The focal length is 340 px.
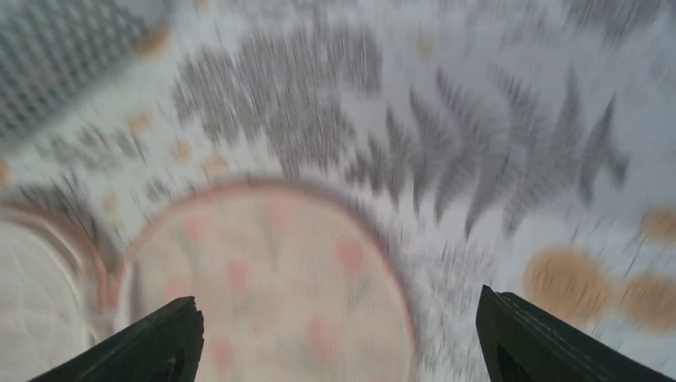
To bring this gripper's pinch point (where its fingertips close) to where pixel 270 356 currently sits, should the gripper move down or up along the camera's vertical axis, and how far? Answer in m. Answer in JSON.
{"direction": "down", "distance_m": 0.067}

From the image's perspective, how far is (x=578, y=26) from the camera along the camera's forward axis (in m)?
0.20

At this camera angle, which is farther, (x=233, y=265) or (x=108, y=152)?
(x=108, y=152)

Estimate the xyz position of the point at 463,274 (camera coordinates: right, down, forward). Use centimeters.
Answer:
(7.0, 4.6, 19.3)

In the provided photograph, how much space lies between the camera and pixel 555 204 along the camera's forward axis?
0.615ft

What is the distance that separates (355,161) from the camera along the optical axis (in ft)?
0.70

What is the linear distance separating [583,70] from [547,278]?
0.12 metres

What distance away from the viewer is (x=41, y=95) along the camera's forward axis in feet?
0.77

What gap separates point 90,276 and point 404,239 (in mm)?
225

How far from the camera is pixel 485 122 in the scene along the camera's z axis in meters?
0.20

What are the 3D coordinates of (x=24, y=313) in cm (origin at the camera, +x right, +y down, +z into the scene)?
(-23.8, 9.0, 25.7)

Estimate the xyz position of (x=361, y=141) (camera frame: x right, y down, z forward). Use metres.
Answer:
(0.014, -0.033, 0.216)

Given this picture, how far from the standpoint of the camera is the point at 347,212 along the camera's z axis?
21.2cm

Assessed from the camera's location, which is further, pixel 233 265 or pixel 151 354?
pixel 233 265

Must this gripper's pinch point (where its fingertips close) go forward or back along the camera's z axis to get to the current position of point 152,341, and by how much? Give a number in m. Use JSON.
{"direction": "back", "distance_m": 0.022}

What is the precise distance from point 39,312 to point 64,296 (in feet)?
0.08

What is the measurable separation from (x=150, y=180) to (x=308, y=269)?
13.5 cm

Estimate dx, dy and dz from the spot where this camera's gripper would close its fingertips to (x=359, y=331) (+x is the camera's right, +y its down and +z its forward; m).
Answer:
(0.010, 0.047, 0.107)

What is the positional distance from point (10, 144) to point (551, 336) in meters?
0.36

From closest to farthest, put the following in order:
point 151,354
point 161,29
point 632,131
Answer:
point 151,354, point 632,131, point 161,29

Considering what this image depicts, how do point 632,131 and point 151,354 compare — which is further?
point 632,131

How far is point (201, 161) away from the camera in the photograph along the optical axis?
0.784 ft

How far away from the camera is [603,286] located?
0.18m

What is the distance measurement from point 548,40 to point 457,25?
0.173 feet

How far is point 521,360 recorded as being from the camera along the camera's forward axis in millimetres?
80

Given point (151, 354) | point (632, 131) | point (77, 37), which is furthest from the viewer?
point (77, 37)

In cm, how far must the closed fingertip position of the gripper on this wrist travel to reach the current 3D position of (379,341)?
11.8
